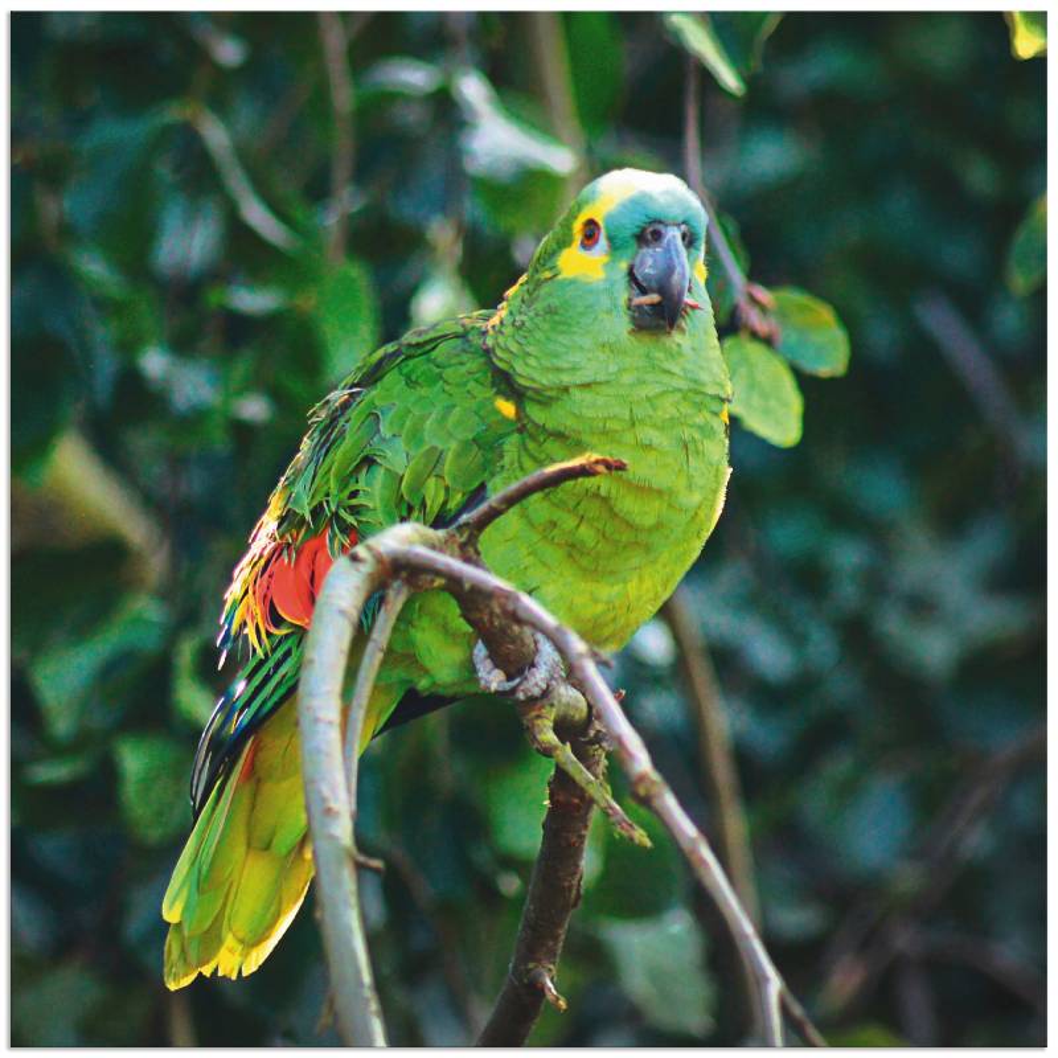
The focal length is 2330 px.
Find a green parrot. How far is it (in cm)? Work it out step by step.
Location: (434, 467)
Endpoints: (169, 983), (698, 203)
Span in the image = sqrt((698 - 169)**2 + (983 - 203)**2) = 942 px
Real span ~ 32.0 cm
Distance = focal length * real span / span in the image = 2330 * 32.0 / 942 = 79.2 cm
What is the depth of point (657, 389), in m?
0.768
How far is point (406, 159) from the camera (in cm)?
114.5
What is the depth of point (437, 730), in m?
1.082
